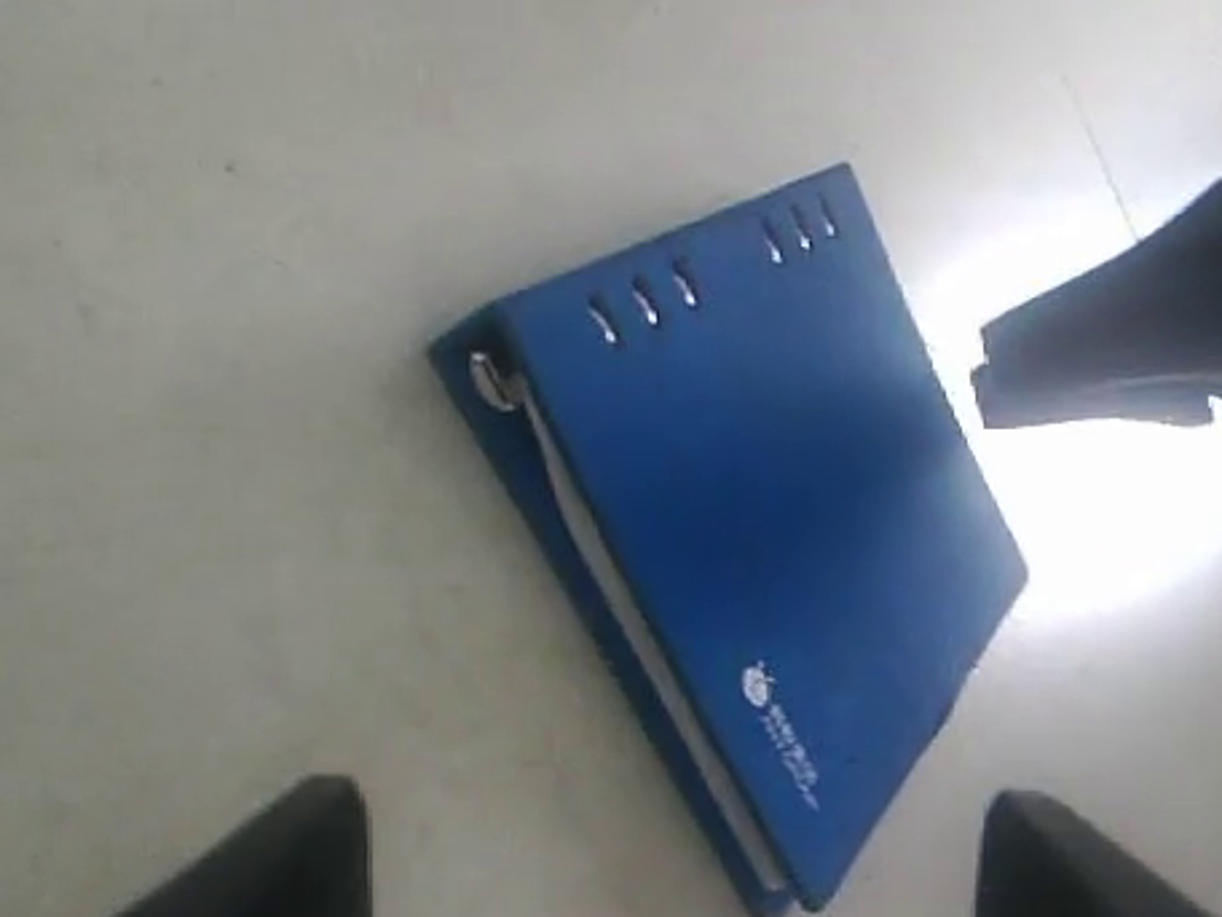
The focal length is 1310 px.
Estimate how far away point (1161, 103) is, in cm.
86.0
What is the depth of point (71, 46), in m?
0.241
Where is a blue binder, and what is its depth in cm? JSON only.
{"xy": [711, 416], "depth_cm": 30.9}
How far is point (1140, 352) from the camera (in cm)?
37.3
